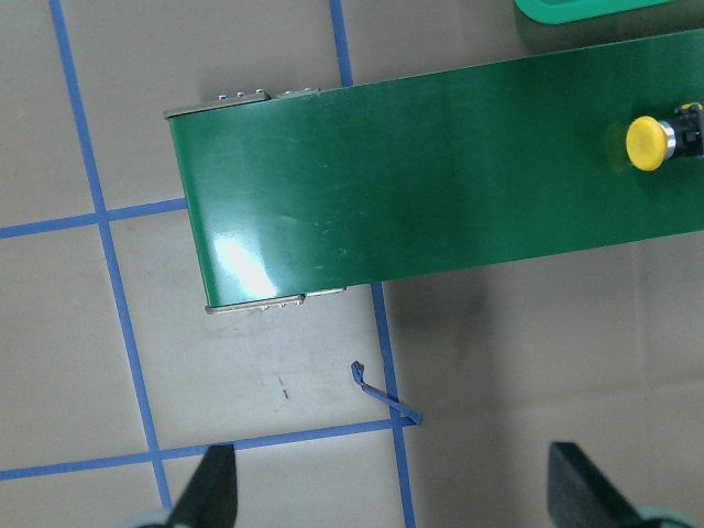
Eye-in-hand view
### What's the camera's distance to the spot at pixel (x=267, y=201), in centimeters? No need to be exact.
It's about 39cm away.

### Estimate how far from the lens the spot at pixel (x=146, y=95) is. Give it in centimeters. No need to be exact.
Its depth is about 45cm.

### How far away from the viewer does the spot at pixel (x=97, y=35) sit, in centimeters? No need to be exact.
I'd say 44cm.

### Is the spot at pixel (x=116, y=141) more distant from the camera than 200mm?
Yes.

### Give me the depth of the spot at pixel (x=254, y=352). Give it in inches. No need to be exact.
19in or so.

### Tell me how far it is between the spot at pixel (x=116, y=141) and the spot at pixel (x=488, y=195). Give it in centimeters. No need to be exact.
I get 33cm.

